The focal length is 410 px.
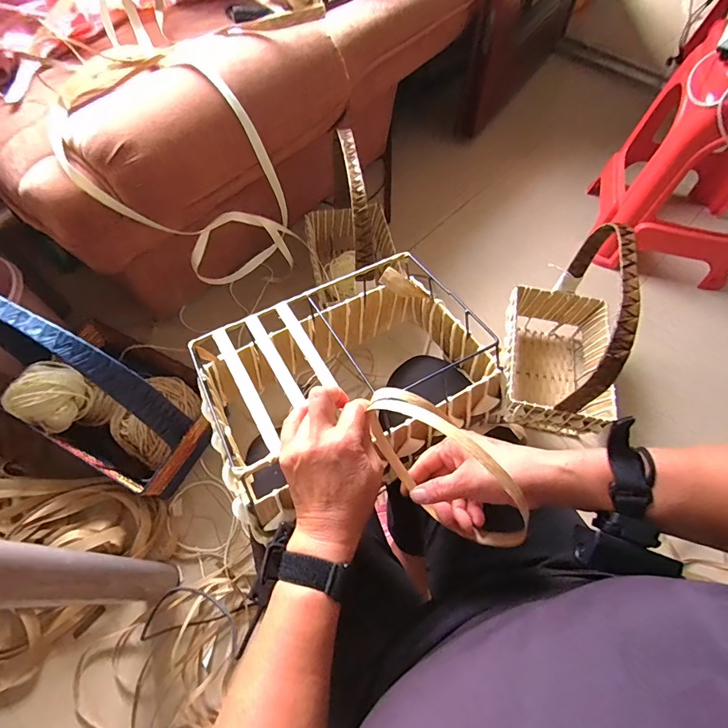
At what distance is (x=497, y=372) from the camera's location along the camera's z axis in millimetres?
459

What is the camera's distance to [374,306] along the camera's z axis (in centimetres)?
58.1

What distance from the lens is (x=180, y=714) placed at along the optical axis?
0.73 m

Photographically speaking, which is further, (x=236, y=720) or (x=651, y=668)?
(x=236, y=720)

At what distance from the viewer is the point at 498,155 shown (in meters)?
1.64

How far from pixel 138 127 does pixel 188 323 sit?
22.56 inches

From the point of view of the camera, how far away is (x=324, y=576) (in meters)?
0.31

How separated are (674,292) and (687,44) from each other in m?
1.53

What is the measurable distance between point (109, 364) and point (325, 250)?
2.642ft

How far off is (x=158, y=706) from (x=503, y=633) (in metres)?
0.83

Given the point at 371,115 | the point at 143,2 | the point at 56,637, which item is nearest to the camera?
the point at 56,637

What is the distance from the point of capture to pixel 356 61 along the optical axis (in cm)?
107.4

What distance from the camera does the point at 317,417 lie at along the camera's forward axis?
342 millimetres

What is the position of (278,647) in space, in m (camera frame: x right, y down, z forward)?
(-0.061, 0.201, 0.288)

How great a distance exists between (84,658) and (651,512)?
3.317 ft

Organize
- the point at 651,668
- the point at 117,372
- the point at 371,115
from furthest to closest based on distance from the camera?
1. the point at 371,115
2. the point at 117,372
3. the point at 651,668

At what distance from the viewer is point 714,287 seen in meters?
1.28

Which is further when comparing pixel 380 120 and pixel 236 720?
pixel 380 120

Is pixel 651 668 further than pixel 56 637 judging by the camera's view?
No

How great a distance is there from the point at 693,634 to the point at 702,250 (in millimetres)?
1350

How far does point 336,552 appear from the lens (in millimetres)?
322

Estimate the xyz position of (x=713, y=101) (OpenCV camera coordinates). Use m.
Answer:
(0.818, -0.615, 0.955)

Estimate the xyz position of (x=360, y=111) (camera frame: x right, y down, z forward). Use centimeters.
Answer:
(-1.2, -79.9, 128.9)
